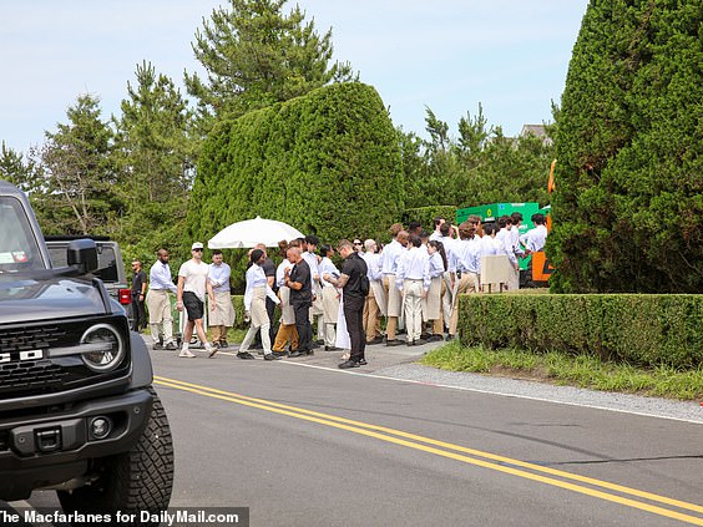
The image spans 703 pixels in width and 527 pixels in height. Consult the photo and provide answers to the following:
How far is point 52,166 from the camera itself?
6866cm

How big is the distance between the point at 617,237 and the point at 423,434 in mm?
6609

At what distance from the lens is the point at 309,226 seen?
24735 millimetres

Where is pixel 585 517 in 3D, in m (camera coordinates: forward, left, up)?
(6.47, -1.38, -1.50)

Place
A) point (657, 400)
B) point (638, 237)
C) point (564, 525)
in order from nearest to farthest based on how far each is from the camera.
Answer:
point (564, 525) → point (657, 400) → point (638, 237)

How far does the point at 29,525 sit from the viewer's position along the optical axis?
6.60 metres

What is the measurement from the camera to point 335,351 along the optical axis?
21.4 metres

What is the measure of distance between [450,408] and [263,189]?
15876 mm

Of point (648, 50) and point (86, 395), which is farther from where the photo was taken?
point (648, 50)

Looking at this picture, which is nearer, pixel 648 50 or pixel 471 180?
pixel 648 50

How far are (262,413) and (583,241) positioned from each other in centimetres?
652

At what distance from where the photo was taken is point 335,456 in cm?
875

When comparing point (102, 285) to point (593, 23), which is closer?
point (102, 285)

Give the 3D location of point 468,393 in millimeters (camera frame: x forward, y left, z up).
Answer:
(13769, -1464, -1628)

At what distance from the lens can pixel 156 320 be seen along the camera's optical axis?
2485cm

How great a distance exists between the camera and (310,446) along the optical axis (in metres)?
9.28

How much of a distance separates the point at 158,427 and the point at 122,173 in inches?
2631

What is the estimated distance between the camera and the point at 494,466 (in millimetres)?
8219

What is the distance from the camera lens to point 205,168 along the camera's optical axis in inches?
1238

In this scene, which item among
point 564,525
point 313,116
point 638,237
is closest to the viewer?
point 564,525

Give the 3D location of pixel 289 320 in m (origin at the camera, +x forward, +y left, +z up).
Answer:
(20.85, 1.17, -1.09)

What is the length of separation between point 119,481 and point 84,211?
64591mm

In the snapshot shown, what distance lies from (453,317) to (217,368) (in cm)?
510
